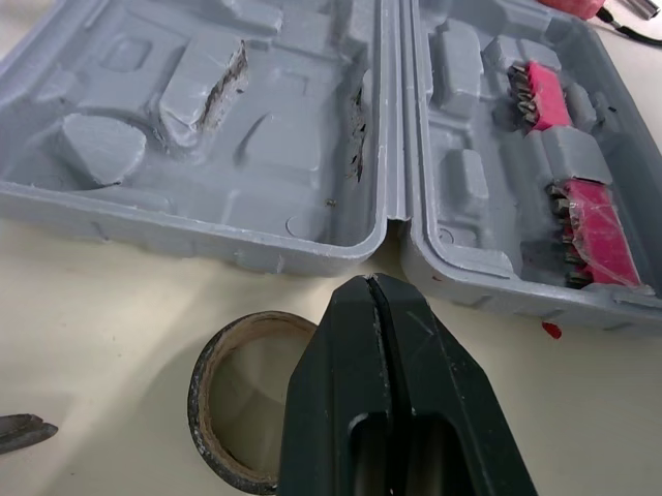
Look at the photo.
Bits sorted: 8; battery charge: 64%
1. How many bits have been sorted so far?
8 bits have been sorted so far.
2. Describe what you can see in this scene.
An open grey plastic tool case lies on a pale surface, with two pink holders of metal bits in its right half and an empty left half with some torn spots. A black gripper reaches in from the bottom of the view, next to a dark roll. Part of a dark, pointed object shows at the left edge.
3. what is distance of the tape roll located at column 202, row 397 to the camera
(in centimetres) Leave out the unit.
9.7
4. Assess if the spot at pixel column 139, row 407 is at a larger distance from the camera than the spot at pixel column 52, row 174. Write 1 for yes and 0 for no.
0
5. The spot at pixel column 638, row 327: more than 7 centimeters from the lens or not? Write 1 for yes and 0 for no.
1
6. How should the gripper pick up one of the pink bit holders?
Gently, by the pink body, not the bits.
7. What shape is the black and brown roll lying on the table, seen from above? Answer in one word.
Ring
